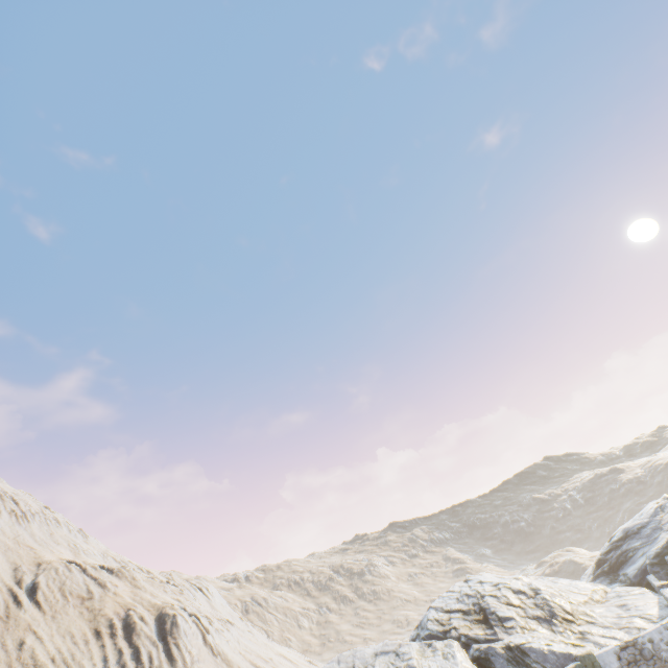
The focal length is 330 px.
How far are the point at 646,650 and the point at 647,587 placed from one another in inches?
611

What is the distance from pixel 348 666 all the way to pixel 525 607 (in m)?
12.6

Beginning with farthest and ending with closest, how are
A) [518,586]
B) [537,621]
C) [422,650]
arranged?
[518,586], [537,621], [422,650]

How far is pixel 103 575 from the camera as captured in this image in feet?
139

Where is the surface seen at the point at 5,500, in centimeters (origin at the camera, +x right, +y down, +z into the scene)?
(-5246, 2660, 5338)

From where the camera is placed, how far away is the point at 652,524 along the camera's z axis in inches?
1163

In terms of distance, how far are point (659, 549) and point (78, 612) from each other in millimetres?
53331

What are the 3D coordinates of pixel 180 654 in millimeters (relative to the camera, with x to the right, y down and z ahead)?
(-14548, 30330, 31562)

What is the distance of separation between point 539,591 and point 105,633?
39359 millimetres

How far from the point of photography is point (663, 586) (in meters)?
20.3

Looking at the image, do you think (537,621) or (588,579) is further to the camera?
(588,579)

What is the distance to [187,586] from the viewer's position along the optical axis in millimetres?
65125

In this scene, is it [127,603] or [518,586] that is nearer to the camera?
[518,586]

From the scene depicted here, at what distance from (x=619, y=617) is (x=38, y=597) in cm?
5188

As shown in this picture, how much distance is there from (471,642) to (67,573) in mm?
45683

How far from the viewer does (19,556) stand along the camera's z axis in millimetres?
42062

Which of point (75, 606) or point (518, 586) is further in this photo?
point (75, 606)

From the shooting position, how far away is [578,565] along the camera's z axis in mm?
70938

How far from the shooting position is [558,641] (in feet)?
58.7

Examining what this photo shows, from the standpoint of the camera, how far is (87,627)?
108ft

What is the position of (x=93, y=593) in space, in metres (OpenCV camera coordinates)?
(-27.37, 29.51, 38.00)

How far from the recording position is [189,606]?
4062cm

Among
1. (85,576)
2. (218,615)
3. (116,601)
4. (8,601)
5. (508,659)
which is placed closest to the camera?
(508,659)
